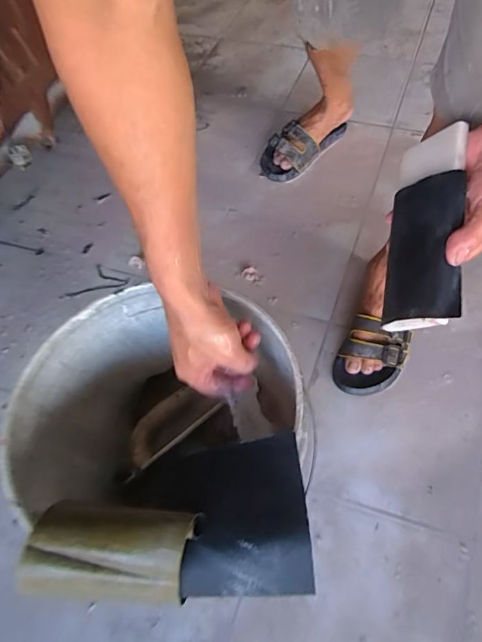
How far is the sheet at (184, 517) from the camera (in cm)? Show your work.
Edges: (20, 556), (311, 539)
Real span ≈ 25.7 cm
Span in pixels = sqrt((311 - 20)^2 + (556 - 539)^2) = 291 px
Focal length ≈ 460 px
Distance = focal length * real span / span in pixels = 460 * 25.7 / 291 = 40.6 cm
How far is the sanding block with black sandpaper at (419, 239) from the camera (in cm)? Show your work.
Edges: (429, 137), (420, 329)
Real span ≈ 18.3 cm
Span in pixels = sqrt((429 - 420)^2 + (329 - 137)^2) = 192 px
Distance = focal length * real span / span in pixels = 460 * 18.3 / 192 = 43.8 cm
